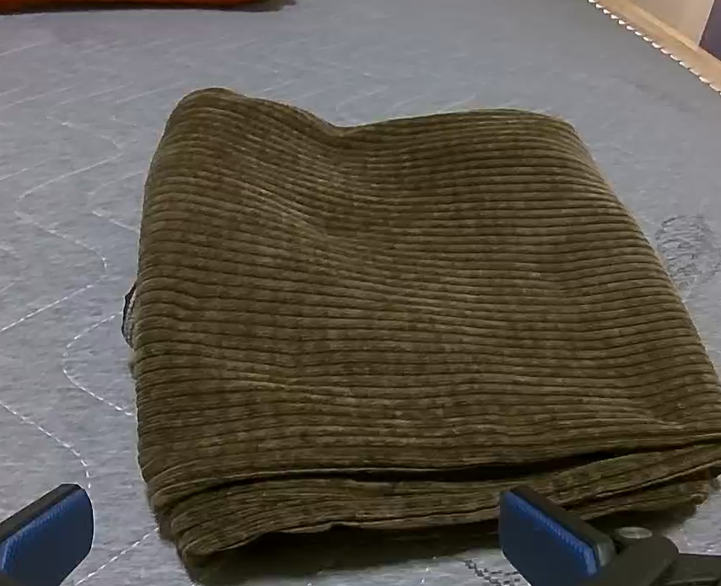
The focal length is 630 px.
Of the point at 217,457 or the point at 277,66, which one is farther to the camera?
the point at 277,66

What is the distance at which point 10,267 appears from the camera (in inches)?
14.03

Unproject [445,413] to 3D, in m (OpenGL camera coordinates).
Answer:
(0.037, -0.051, -0.265)

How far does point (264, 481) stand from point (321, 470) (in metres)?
0.023

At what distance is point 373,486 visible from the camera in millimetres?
242

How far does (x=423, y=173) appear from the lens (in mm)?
392

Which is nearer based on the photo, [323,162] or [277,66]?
[323,162]

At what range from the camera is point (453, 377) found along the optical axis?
28.1cm

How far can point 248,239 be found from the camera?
0.305 metres

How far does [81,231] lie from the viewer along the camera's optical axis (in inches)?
15.51

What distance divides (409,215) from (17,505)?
26.4cm

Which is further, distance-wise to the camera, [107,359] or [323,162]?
[323,162]

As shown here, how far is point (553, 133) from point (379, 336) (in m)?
0.219

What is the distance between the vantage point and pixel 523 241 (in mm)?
364

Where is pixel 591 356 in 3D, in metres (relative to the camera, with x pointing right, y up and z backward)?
(0.121, -0.031, -0.311)

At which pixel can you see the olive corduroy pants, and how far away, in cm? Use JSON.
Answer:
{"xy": [393, 316], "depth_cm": 30.2}

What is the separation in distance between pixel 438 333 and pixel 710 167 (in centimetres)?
62.7

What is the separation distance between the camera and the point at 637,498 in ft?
0.893
